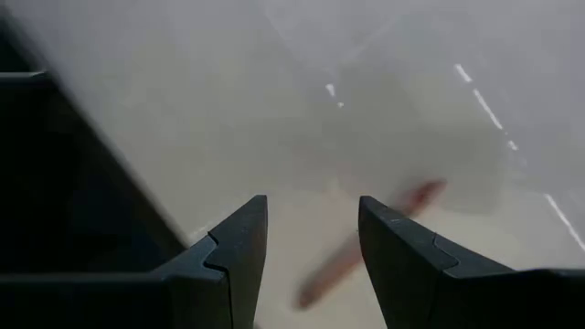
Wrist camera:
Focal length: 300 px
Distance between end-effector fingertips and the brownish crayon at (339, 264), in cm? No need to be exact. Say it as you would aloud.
Five centimetres.

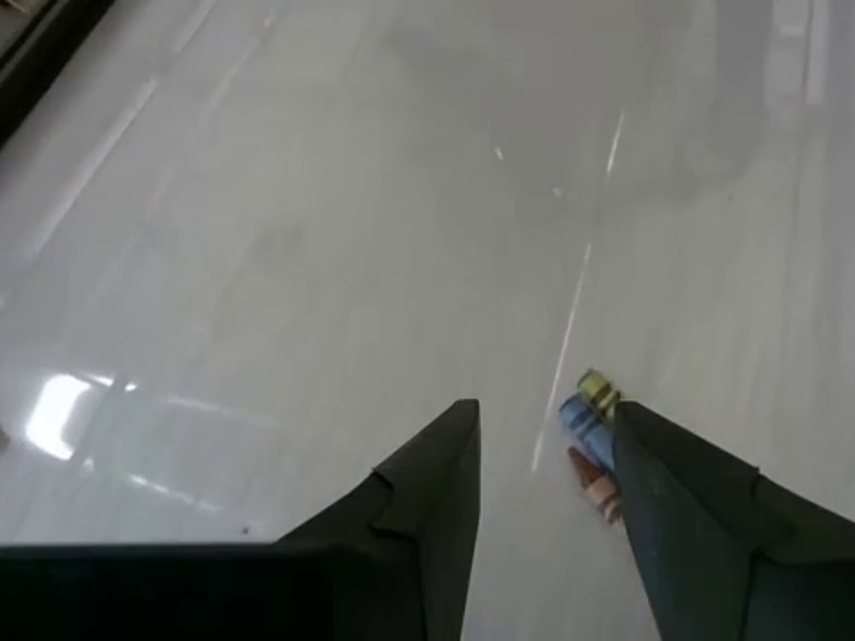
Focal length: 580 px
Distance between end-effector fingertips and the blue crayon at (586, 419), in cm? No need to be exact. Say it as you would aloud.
Seven centimetres.

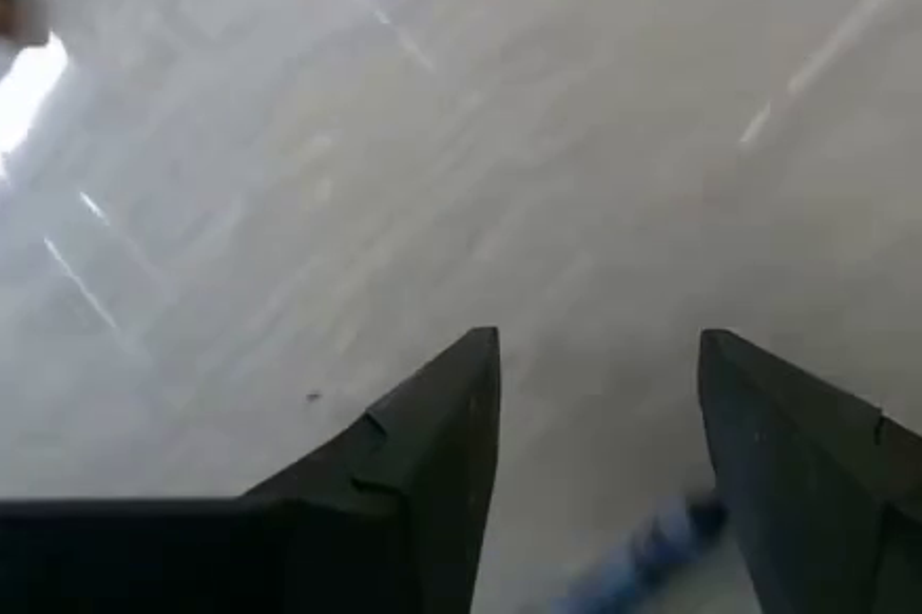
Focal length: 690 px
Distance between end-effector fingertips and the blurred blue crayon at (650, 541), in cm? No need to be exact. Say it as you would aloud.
Three centimetres.

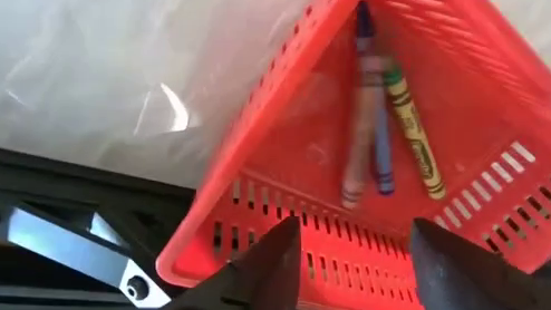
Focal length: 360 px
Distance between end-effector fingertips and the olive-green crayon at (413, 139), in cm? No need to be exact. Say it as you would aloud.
Eight centimetres.

